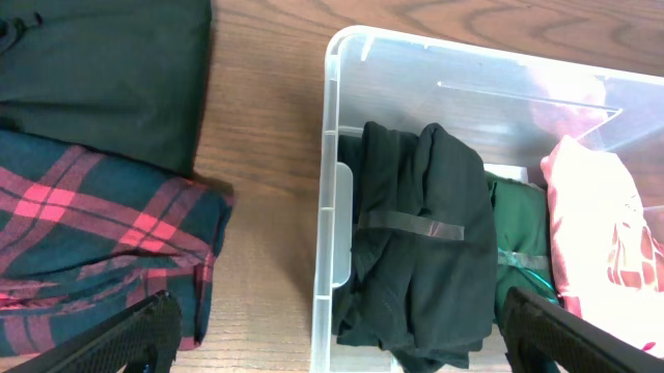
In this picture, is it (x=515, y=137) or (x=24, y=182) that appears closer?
(x=24, y=182)

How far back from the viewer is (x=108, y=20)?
11.88 inches

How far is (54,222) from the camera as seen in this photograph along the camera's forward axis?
0.251 meters

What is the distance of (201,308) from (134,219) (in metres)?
0.090

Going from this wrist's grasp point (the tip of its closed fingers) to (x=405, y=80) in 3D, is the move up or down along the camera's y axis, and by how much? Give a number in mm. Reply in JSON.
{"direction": "up", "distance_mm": 124}

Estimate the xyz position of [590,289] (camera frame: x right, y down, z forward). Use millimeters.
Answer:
(219, 88, 285)

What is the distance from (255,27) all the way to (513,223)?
0.340 meters

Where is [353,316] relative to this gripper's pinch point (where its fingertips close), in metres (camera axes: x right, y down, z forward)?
(0.016, 0.068, 0.168)

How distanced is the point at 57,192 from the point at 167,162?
0.080m

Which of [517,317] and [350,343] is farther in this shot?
[350,343]

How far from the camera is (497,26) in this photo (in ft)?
1.477

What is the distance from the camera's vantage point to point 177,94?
303 mm

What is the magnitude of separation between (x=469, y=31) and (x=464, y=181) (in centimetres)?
27.7

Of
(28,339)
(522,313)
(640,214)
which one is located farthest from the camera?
(640,214)

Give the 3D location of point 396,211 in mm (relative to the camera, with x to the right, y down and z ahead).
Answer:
(44, 18, 240)

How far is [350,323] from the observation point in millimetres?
270

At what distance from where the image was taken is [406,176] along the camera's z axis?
245 millimetres

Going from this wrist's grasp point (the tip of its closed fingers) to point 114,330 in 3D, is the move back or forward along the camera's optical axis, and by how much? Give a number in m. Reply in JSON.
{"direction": "back", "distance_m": 0.024}

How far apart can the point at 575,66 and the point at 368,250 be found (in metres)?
0.225

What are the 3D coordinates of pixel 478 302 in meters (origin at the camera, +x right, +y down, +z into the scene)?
(0.109, 0.087, 0.252)

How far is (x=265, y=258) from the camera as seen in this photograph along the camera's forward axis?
0.316m

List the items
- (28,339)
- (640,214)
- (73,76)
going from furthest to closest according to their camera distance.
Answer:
1. (640,214)
2. (73,76)
3. (28,339)

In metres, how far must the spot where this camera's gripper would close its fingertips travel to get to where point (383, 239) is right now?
0.157

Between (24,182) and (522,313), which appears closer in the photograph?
(522,313)

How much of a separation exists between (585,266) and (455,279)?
0.136m

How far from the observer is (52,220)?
251 mm

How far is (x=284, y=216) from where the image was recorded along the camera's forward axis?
330 millimetres
